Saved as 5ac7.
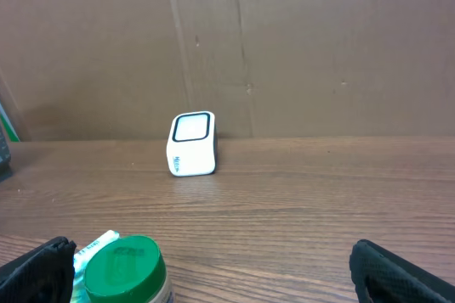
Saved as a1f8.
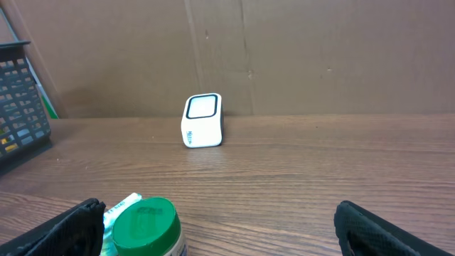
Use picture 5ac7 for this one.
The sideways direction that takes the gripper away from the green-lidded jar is right.
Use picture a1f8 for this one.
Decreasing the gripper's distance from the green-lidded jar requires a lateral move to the left.
